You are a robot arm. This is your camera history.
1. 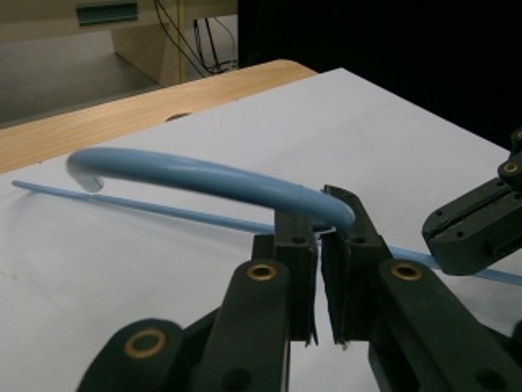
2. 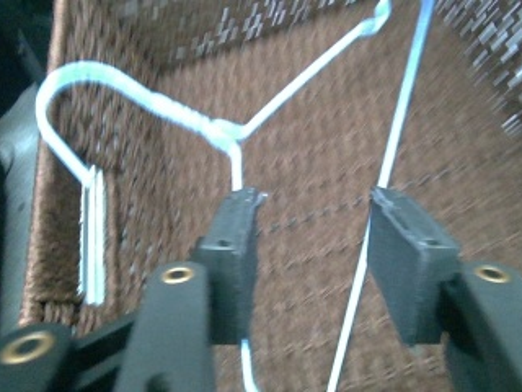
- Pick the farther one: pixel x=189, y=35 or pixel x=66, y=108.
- Pixel x=189, y=35
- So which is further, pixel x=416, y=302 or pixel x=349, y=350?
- Pixel x=349, y=350
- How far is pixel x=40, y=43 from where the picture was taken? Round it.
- 112 cm
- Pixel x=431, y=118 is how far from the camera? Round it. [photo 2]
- 25 cm
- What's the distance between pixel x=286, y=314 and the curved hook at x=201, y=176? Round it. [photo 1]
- 3 cm
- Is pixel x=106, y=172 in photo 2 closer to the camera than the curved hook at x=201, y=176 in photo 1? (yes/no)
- No
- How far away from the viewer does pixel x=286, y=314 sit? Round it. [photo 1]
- 6 cm
